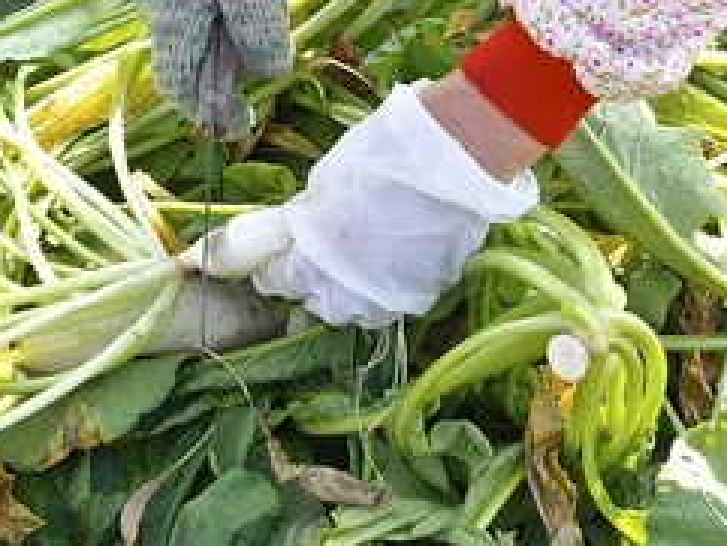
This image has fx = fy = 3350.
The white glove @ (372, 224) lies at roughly 6.3 feet from the camera.
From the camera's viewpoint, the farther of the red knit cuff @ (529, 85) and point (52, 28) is point (52, 28).
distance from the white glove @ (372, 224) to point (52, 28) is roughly 1.2 feet
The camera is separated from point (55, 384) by 6.5 feet.
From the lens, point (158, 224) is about 6.8 feet away.
